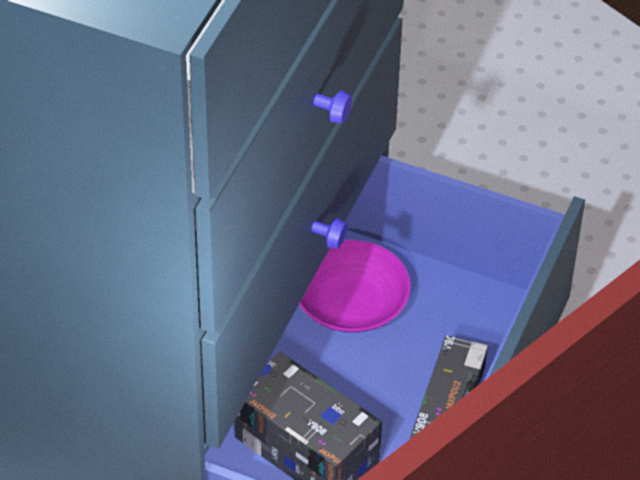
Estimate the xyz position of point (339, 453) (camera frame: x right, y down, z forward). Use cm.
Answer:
(1.8, 19.7, 203.7)

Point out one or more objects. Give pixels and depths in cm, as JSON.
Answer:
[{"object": "box", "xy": [307, 425], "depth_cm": 205.7}]

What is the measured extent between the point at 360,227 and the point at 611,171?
0.961 ft

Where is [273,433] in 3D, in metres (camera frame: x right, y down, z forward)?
(-0.044, 0.182, 2.073)

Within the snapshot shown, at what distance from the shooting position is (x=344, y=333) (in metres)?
2.218

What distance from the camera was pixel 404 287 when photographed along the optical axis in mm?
2228

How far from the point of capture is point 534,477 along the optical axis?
5.407 feet

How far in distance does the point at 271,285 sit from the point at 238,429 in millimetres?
247

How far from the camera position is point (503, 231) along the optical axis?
2.207 m

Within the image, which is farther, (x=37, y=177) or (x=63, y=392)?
(x=63, y=392)

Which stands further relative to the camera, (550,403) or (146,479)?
(146,479)

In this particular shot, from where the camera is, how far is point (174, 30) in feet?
5.112

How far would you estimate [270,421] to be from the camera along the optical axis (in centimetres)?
206.2

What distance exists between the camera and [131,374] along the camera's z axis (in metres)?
1.868

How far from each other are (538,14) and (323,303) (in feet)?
1.660

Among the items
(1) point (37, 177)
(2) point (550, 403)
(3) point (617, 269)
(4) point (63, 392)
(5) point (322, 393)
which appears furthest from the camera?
(3) point (617, 269)

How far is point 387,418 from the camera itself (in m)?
2.152

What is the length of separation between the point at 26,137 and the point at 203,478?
41.3 centimetres
